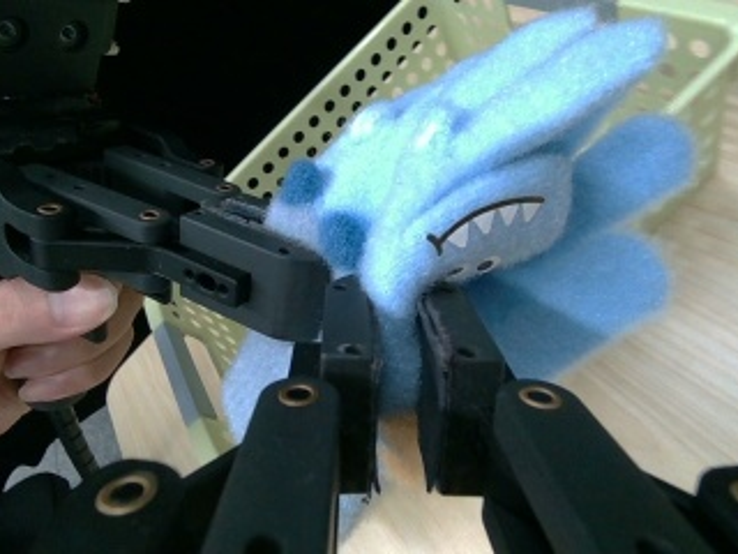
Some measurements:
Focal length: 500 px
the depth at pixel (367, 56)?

Roughly 342mm.

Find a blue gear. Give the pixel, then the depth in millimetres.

I can't find the blue gear in this picture.

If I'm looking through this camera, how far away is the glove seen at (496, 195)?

90mm, roughly.

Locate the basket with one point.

(404, 70)

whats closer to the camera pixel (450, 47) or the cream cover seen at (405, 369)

I don't see any cream cover in this image.

